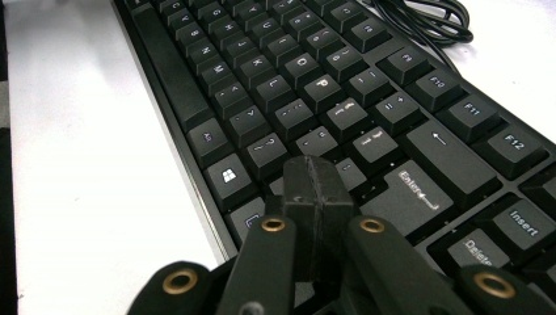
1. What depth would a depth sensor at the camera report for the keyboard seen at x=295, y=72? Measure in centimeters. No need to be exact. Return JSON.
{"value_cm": 14}
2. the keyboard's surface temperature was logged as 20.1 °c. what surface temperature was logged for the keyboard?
20.1 °c
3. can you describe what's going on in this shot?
a black keyboard lies at an angle across the view, with a bundle of dark cable behind it. a black gripper with brass-coloured rings at its joints reaches in from the bottom, its closed fingers in front of the keys.
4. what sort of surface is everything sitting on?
it's all on a plain white surface, like a tabletop.
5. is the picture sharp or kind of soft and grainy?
it's a bit soft and grainy, though the bigger key labels can still be read.
